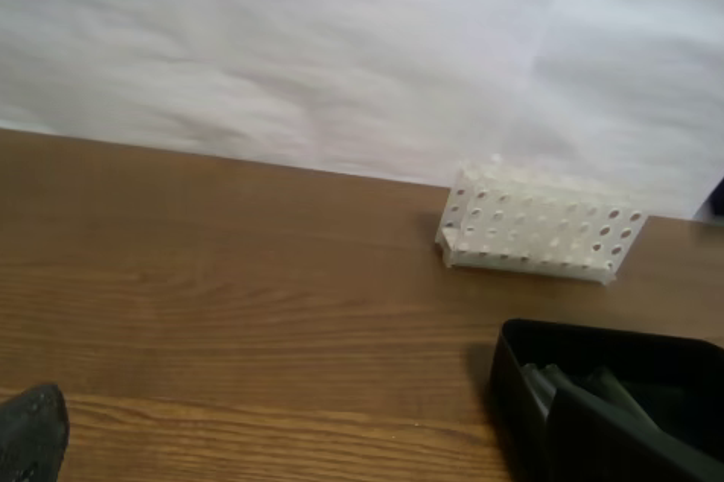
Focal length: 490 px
the perforated white block near 537,224 L-R distance from jaws	Right: 21.4cm.
